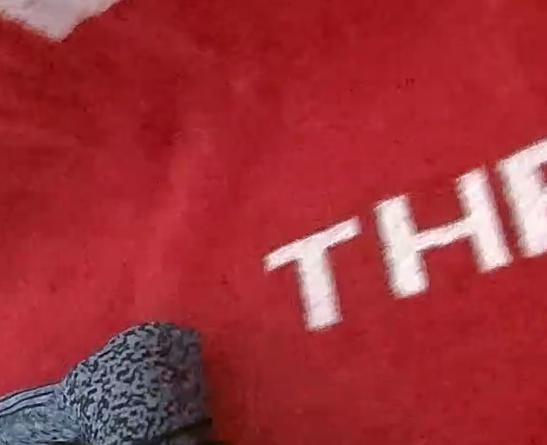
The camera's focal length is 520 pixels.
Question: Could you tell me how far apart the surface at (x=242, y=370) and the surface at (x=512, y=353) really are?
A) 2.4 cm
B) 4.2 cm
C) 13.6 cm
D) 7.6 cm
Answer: D) 7.6 cm

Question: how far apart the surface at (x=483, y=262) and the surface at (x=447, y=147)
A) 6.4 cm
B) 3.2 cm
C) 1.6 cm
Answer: B) 3.2 cm

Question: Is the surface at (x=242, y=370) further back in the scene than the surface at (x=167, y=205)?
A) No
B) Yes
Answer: A) No

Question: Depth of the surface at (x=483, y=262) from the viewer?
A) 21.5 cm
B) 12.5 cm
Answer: B) 12.5 cm

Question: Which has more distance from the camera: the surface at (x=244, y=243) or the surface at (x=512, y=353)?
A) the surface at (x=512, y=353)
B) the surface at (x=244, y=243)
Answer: B) the surface at (x=244, y=243)

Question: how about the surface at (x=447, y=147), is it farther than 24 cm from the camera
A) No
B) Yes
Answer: A) No

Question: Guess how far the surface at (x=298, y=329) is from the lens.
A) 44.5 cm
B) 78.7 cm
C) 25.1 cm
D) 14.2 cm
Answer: D) 14.2 cm

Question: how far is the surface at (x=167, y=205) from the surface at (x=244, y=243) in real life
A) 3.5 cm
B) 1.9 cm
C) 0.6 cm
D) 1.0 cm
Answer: A) 3.5 cm

